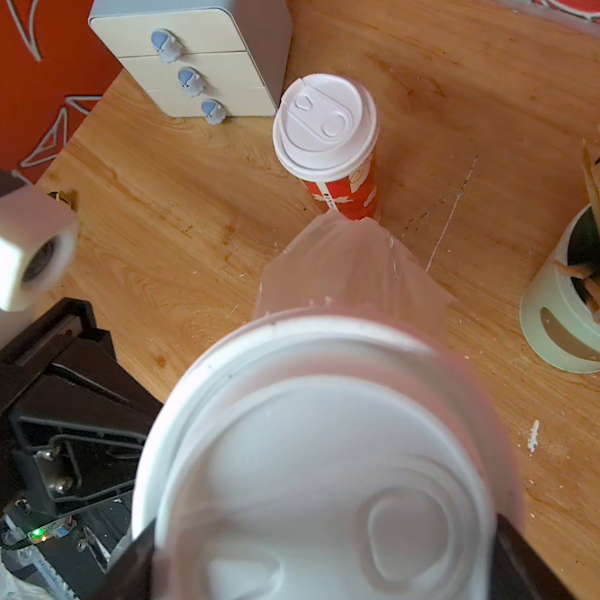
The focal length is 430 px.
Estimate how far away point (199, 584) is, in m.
0.09
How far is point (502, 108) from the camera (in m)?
0.52
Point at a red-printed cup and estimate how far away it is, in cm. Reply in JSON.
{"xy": [327, 112], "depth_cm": 35.6}
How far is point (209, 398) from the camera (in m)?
0.09
